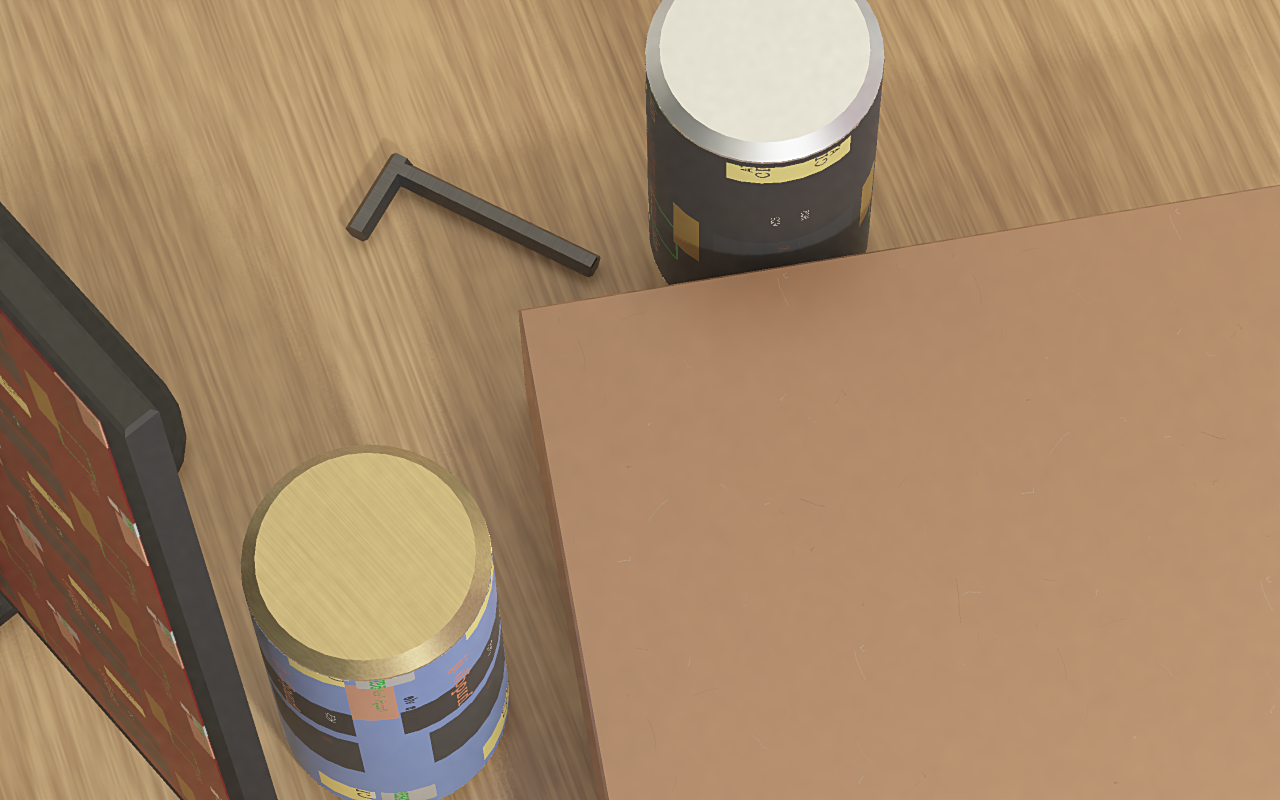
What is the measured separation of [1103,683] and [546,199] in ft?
0.800

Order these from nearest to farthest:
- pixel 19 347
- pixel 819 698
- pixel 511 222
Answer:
pixel 19 347
pixel 819 698
pixel 511 222

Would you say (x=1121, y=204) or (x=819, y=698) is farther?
(x=1121, y=204)

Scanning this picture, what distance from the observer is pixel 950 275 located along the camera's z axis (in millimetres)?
1194

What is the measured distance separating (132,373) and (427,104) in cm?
12.7

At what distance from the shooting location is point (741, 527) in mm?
1165

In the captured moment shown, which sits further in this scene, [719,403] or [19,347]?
[719,403]

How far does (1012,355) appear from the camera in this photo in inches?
46.61

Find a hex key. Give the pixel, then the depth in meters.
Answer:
(466, 208), 1.267 meters

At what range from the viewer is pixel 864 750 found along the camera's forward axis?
114.0 centimetres

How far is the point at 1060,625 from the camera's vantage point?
1153 mm

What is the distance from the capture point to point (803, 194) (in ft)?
3.840

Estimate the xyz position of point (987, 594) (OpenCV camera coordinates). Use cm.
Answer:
(9.6, 5.3, 115.6)

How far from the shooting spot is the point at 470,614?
1097 millimetres

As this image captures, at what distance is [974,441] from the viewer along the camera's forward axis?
117.4cm

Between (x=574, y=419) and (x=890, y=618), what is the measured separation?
10.5 centimetres

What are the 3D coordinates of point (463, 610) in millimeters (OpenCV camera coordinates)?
(-46, 55, 1095)

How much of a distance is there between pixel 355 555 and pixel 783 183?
0.536ft
